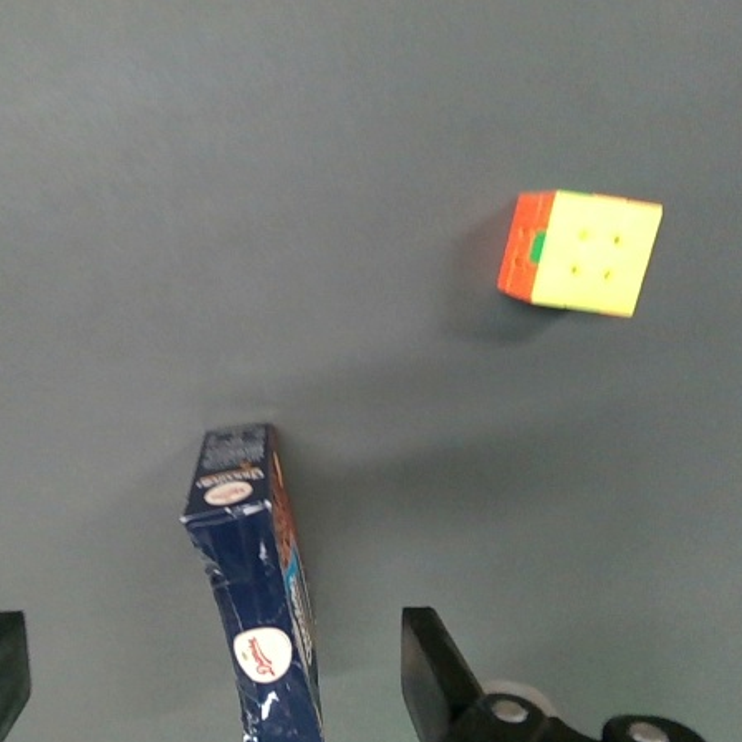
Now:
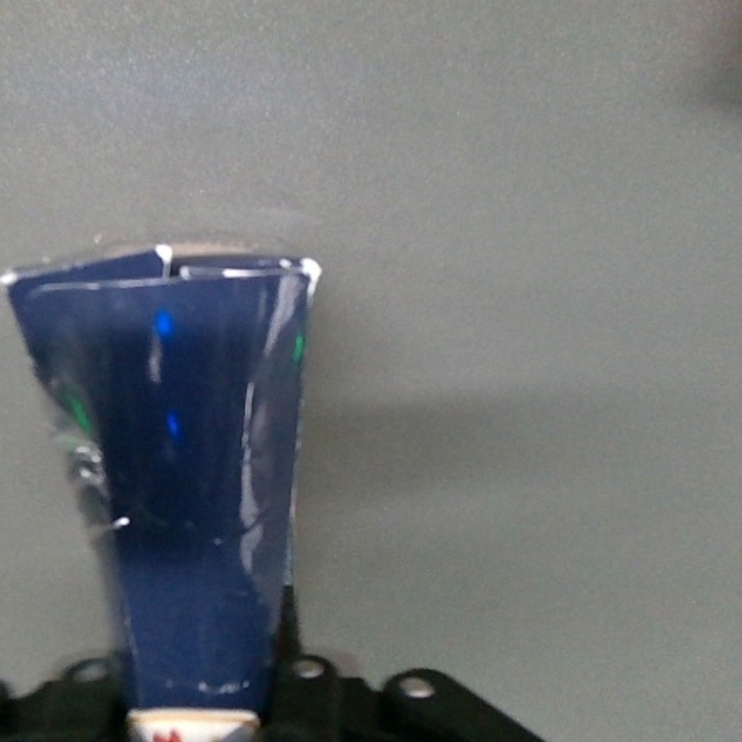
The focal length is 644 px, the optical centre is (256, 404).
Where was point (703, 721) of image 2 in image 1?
[586, 576]
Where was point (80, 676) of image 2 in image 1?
on the gripper
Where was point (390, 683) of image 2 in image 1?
on the gripper
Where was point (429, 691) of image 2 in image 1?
on the gripper
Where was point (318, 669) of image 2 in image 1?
on the gripper
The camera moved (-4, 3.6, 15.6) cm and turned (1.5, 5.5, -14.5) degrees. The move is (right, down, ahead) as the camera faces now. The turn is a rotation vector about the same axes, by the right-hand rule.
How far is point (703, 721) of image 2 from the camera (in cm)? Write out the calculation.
Match in image 1: (586, 576)
Lens distortion: small
With the camera's turn undone = (586, 576) rotated by (-1.5, -5.5, 14.5) degrees = (461, 654)
Parallax in x = 461 - 703 = -242 px
Pixels from centre = 461 - 256 = 205 px
Depth = (focal length · move right - pixels from centre · move ahead) / parallax = (644 · (-4) - 205 · 15.6) / (-242) = (-2576 - 3198) / (-242) = -5774 / (-242) = 23.9 cm
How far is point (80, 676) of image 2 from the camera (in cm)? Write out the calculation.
Match in image 1: it moves with the camera, so can't triangulate
Depth by eye ≈ 11.6 cm
